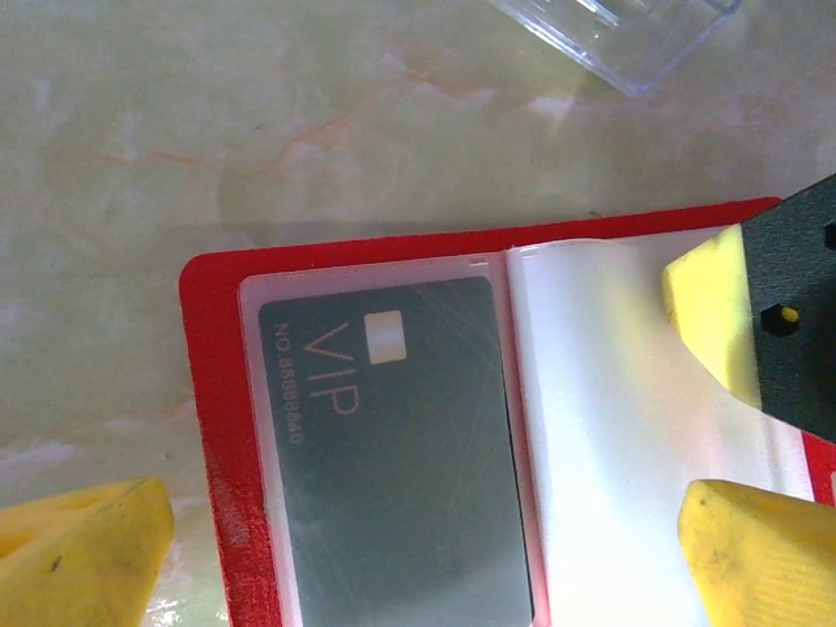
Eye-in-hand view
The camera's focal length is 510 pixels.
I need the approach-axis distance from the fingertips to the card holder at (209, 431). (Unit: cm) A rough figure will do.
approx. 1 cm
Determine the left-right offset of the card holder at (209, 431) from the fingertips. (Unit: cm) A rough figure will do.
4 cm left
